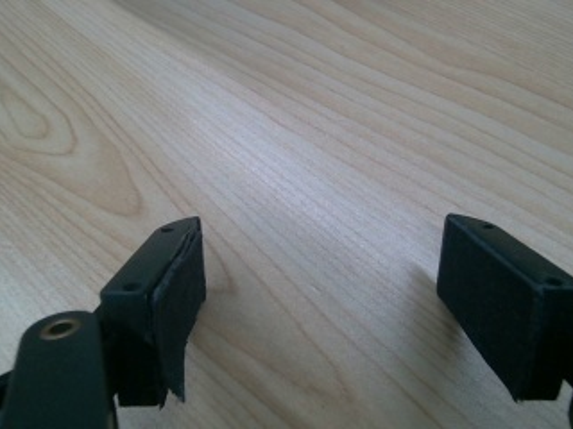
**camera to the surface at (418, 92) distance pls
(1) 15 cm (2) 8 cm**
1

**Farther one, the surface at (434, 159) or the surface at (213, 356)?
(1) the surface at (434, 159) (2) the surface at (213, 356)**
1

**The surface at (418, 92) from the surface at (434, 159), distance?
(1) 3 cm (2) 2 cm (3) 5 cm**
1

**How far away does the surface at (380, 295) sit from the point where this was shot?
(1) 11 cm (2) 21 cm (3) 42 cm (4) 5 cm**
1

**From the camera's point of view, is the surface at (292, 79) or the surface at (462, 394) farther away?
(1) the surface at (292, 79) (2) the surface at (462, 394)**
1

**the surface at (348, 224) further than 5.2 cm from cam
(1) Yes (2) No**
1

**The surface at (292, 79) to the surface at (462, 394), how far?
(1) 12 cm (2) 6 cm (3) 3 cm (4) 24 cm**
1

